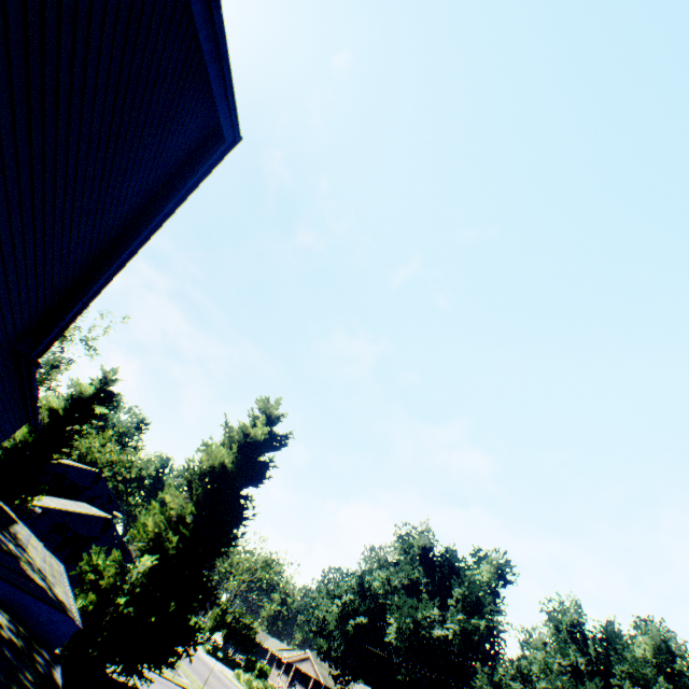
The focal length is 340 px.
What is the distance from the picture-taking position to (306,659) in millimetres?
50375

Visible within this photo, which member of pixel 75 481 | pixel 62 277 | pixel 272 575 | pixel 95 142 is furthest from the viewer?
pixel 272 575

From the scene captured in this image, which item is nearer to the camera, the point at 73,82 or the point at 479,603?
the point at 73,82

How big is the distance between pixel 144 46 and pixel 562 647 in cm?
6964

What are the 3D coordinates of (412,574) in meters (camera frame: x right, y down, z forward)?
(8.12, 27.29, 40.91)

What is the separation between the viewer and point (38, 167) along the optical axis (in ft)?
14.2

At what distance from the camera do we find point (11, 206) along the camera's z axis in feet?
14.8

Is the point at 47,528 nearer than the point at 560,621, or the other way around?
the point at 47,528

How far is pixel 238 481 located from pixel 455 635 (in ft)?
102

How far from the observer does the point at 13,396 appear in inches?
416

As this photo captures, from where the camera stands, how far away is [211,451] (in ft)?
66.0

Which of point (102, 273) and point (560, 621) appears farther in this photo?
point (560, 621)

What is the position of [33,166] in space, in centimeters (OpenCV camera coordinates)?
(-385, -221, 427)

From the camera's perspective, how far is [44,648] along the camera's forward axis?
6246 millimetres

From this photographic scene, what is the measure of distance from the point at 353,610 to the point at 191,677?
16.0 metres

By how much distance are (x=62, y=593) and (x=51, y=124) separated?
984 centimetres

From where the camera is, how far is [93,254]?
732 centimetres

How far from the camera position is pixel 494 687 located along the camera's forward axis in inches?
1825

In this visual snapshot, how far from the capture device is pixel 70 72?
3.67 meters

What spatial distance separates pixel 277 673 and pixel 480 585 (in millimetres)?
45923

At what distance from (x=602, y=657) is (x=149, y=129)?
6958cm

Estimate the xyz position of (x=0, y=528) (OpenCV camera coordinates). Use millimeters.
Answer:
(-7984, 4260, 7996)

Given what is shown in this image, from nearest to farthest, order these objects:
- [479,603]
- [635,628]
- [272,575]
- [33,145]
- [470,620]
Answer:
1. [33,145]
2. [470,620]
3. [479,603]
4. [635,628]
5. [272,575]
